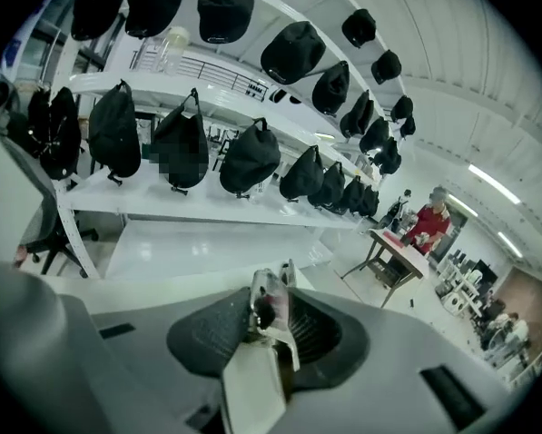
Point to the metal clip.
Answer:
(269, 310)

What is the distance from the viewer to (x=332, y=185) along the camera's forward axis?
2.039 feet

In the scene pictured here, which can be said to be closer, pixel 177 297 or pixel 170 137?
pixel 177 297

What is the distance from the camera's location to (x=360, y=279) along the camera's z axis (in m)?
1.541

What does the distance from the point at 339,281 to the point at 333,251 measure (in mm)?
361

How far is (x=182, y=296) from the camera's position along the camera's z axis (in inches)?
4.31

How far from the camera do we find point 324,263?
5.288 feet

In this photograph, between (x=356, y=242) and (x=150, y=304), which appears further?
(x=356, y=242)

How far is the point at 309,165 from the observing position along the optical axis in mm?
505

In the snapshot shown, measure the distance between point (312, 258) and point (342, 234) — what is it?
1.396 ft

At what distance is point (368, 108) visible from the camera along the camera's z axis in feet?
1.602

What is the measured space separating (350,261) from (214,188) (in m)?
2.056

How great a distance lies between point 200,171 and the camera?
352mm

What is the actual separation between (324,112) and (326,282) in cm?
147.4

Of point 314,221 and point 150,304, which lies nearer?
point 150,304

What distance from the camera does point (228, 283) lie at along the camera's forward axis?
0.469 feet

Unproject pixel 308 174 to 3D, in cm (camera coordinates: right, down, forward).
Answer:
(14.3, -16.2, 50.7)

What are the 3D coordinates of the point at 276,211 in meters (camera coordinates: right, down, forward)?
(0.028, -0.030, 0.700)
